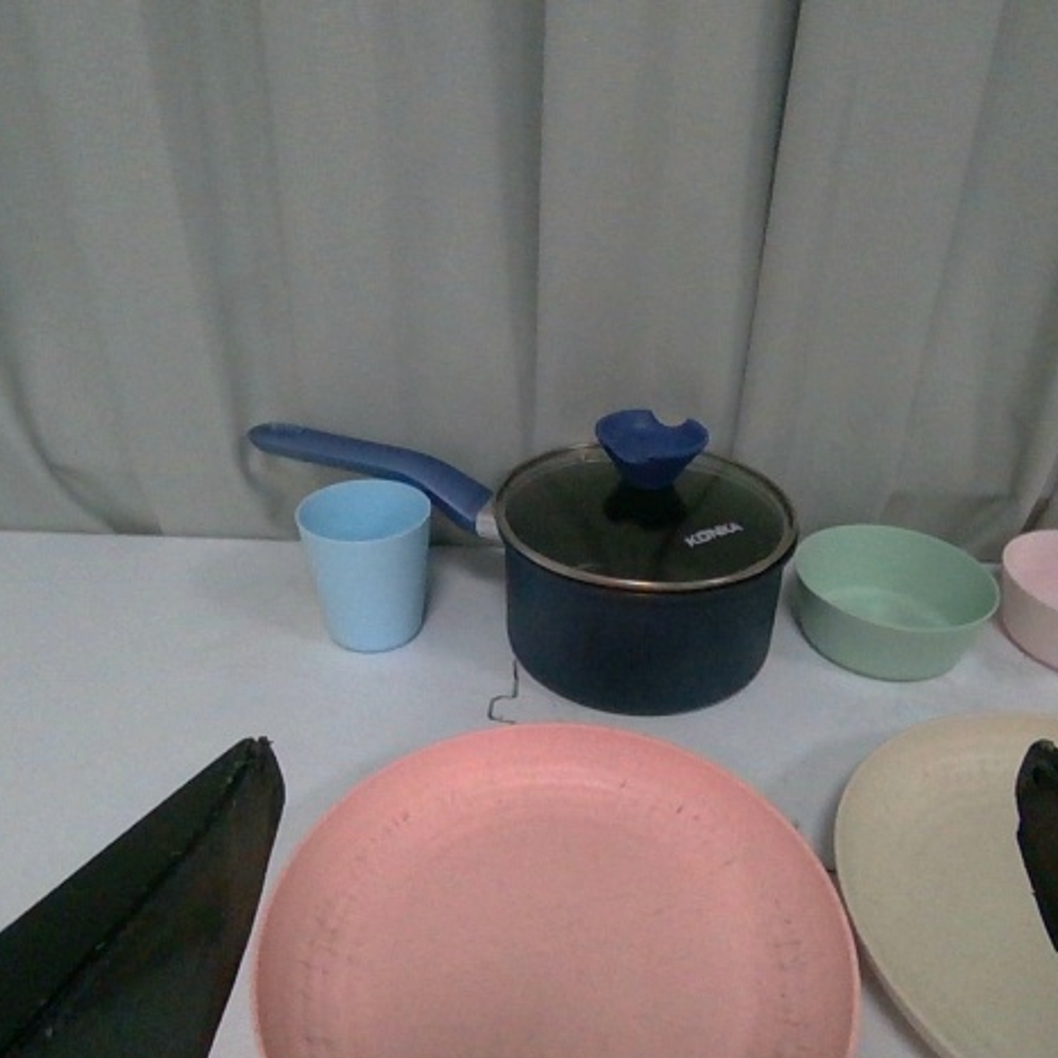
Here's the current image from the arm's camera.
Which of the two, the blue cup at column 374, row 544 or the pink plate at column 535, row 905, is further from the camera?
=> The blue cup, I'd say.
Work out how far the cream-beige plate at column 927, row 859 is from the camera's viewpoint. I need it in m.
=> Its depth is about 0.406 metres.
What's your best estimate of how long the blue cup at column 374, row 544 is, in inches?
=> Looks like 4.0 inches.
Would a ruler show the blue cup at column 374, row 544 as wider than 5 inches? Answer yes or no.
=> no
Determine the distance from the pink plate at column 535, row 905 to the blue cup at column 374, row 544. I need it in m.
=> Roughly 0.208 metres in a straight line.
